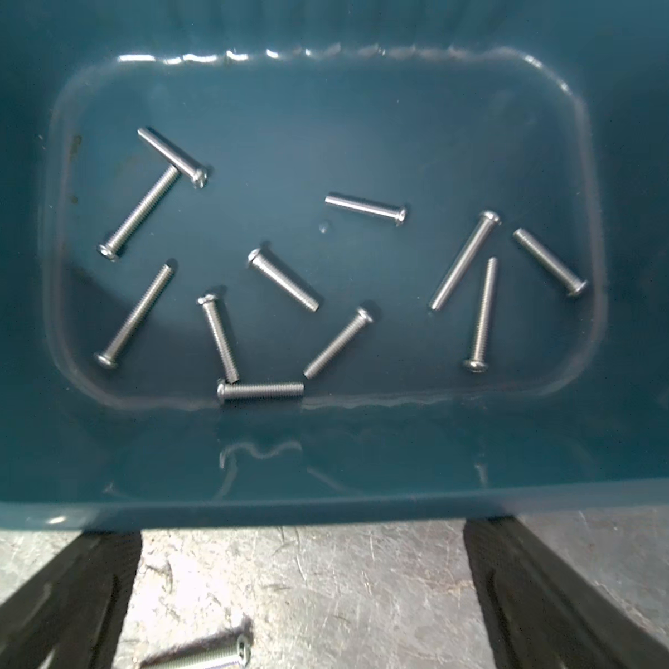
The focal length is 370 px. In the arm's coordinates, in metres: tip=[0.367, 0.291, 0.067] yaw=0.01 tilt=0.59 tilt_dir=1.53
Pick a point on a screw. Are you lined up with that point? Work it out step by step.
Screw: pixel (490, 219)
Going straight down, the gripper lands at: (299, 481)
Gap right in the picture ≈ 0.074 m
Gap up in the picture ≈ 0.095 m
Picture right, in the arm's axes = (cos(yaw), sin(yaw)) = (cos(0.01), sin(0.01)) = (1.000, 0.010)
Picture up, in the arm's axes = (-sin(yaw), cos(yaw)) = (-0.010, 1.000)
Move = gap right · picture right + gap up · picture up = 0.074 · (1.000, 0.010) + 0.095 · (-0.010, 1.000) = (0.073, 0.096) m
New position = tip + move = (0.367, 0.291) + (0.073, 0.096) = (0.440, 0.387) m
Distance to move = √(0.073² + 0.096²) = 0.121 m
Lined up (within 0.02 m)? 0.121 ≥ 0.02, so no
